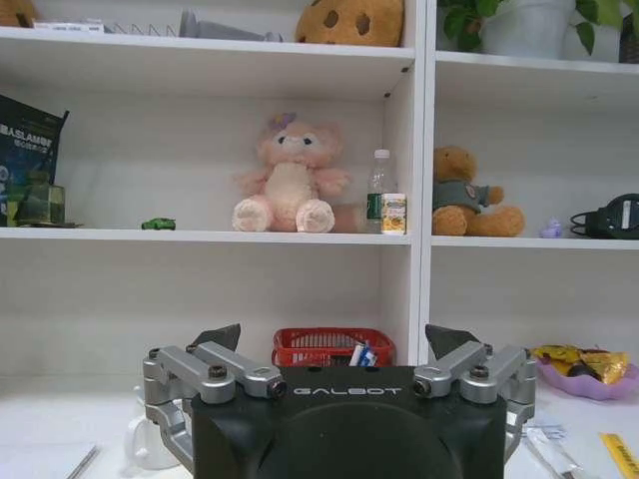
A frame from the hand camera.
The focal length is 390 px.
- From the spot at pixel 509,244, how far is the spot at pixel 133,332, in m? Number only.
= 0.851
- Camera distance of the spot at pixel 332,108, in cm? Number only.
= 94.4
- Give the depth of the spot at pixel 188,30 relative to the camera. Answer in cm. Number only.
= 71.3
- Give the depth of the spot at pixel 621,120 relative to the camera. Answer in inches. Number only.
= 39.4
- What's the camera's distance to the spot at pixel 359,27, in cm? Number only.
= 78.7
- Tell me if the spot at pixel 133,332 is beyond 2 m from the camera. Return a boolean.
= False
